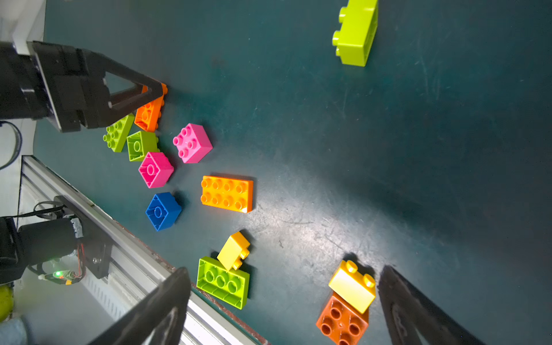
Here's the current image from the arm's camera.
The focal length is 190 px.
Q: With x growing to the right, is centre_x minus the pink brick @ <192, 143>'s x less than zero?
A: No
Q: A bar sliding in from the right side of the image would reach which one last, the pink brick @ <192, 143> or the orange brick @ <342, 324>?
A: The pink brick
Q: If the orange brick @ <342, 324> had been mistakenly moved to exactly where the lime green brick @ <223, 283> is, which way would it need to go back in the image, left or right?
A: Right
